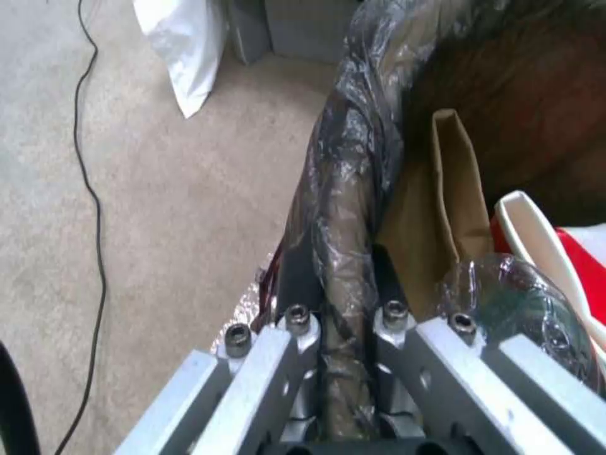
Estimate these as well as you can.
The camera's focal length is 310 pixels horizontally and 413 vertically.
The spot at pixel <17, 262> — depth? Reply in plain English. The distance from the camera to the spot at pixel <17, 262> is 60.9 centimetres.
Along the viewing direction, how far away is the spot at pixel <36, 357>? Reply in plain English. The depth of the spot at pixel <36, 357> is 52.2 centimetres.
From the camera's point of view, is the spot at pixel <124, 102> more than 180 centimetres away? No.
